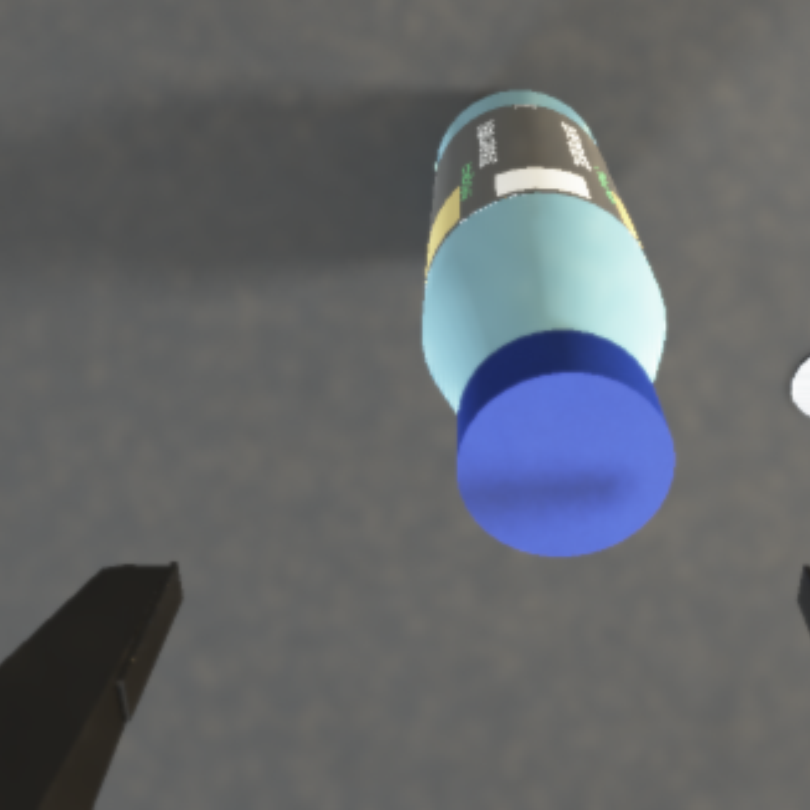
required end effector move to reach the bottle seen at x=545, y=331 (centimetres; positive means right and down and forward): +1, -2, +3
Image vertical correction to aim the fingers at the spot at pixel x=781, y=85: up
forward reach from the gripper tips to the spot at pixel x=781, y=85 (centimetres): 16
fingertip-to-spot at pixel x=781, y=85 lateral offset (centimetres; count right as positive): +7
